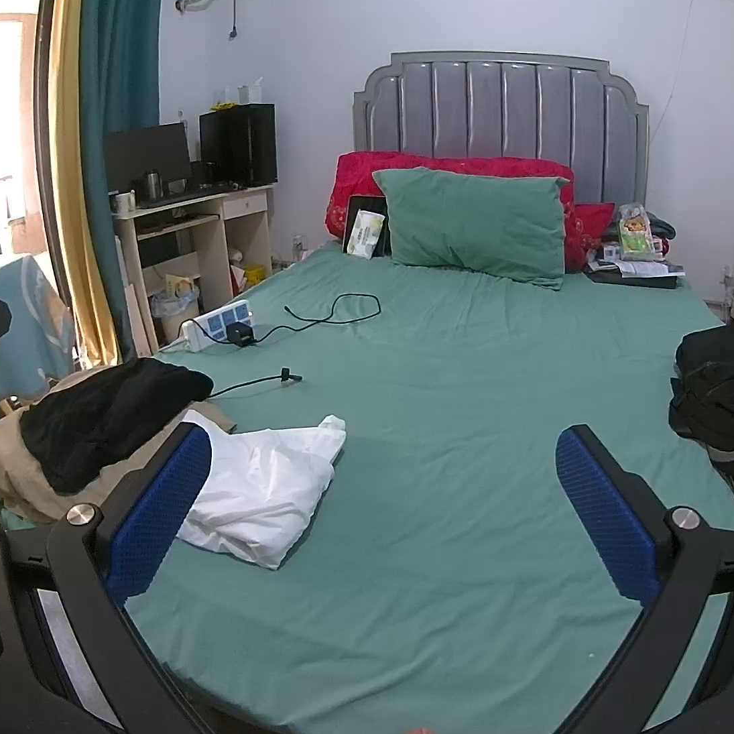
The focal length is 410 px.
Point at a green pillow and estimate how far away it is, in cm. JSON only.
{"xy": [489, 225], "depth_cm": 129.4}
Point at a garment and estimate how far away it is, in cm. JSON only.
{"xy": [255, 507], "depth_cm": 42.2}
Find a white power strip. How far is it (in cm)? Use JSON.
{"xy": [214, 322], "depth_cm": 91.3}
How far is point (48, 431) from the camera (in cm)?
45.4
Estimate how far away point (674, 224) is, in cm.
169.1
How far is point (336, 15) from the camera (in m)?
1.763
